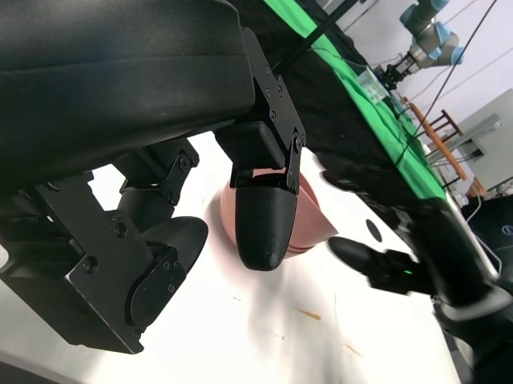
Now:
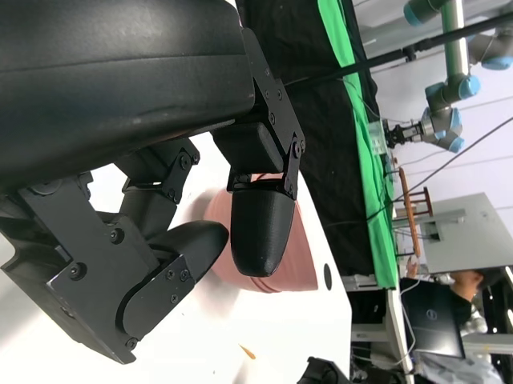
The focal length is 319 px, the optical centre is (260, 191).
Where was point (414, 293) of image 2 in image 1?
[480, 216]
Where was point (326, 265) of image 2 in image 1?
[368, 220]
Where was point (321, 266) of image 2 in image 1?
[363, 223]
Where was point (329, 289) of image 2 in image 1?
[379, 241]
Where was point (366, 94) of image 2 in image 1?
[344, 51]
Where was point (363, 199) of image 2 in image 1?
[382, 147]
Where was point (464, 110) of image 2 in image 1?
[453, 19]
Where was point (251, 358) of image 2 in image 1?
[316, 319]
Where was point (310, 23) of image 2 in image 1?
[259, 14]
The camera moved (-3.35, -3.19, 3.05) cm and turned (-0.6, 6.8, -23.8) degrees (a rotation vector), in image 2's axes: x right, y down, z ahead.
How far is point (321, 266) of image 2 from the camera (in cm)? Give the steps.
Match in image 1: (363, 223)
Lens distortion: small
Corrected for the turn = (363, 223) rotated by (0.6, -6.8, 23.8) degrees = (303, 249)
Parallax in x = 303 − 321 = -18 px
Pixels from centre = 303 − 260 = 43 px
Depth = (focal length × move right − pixels from centre × move ahead) ÷ parallax = (319 × (-3.35) − 43 × 3.05) ÷ (-18) = (-1068.65 − 131.15) ÷ (-18) = -1199.8 ÷ (-18) = 66.7 cm
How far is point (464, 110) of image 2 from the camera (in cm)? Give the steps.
Match in image 1: (453, 19)
Lens distortion: small
Corrected for the turn = (453, 19) rotated by (0.6, -6.8, 23.8) degrees = (455, 106)
Parallax in x = 455 − 464 = -9 px, too small to triangulate
Depth ≈ 188.2 cm
